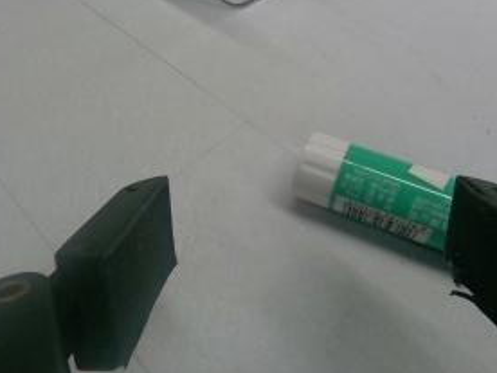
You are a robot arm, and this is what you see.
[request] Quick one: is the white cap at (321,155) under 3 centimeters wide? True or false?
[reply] true
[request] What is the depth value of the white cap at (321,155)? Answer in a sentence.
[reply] Relative to the camera, the white cap at (321,155) sits at a depth of 13.8 centimeters.
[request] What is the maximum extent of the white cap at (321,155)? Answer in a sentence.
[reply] Taking its longest dimension, the white cap at (321,155) measures about 2.3 centimeters.
